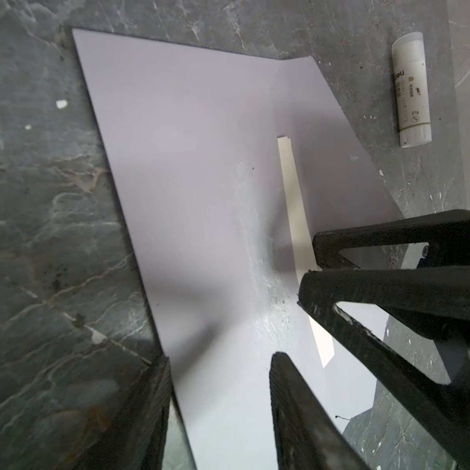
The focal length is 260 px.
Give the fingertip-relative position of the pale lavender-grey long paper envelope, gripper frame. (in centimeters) 1.0 centimetres left, 7.8 centimetres up, 5.7 centimetres forward.
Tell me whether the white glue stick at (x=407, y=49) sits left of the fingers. No.
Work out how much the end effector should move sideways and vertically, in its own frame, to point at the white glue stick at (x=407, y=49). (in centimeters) 18.4 centimetres right, 11.3 centimetres up.
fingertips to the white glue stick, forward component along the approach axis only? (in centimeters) About 23.1 centimetres.
